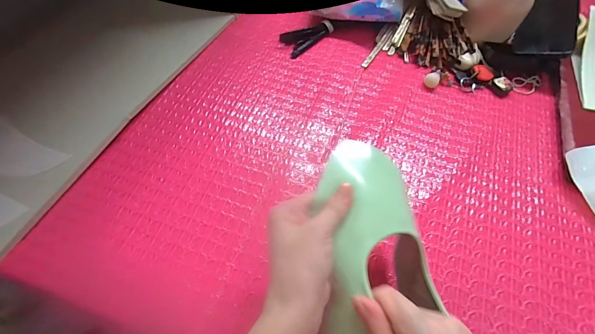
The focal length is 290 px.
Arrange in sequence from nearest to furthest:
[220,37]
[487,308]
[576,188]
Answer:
[487,308] → [576,188] → [220,37]

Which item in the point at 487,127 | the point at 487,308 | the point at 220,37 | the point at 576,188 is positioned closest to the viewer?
the point at 487,308

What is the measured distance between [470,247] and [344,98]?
25.2 centimetres

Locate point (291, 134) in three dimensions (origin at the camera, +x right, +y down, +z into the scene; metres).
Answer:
(-0.008, -0.045, 0.402)

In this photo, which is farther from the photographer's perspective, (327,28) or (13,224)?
(327,28)

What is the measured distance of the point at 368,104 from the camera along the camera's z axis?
43.4 cm

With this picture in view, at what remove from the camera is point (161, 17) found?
1.952 feet

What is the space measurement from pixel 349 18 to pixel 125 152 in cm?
39.7

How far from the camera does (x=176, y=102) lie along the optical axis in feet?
1.390

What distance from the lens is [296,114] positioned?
420 mm

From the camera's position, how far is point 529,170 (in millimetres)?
388

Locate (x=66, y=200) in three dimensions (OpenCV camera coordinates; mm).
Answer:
(-266, 38, 338)

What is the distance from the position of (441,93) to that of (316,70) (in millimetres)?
196

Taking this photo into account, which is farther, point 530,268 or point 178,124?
point 178,124

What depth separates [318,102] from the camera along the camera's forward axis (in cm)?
43.0

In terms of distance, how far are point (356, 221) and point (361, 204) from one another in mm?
16

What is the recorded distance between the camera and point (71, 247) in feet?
1.028

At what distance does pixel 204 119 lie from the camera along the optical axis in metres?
0.410

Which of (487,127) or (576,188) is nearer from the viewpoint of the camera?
(576,188)

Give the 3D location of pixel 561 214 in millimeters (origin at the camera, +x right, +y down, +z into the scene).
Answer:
(324, 58, 360)

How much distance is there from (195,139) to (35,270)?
0.707 feet

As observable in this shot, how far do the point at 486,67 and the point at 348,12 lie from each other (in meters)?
0.237

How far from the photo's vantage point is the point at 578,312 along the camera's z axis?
30.3cm
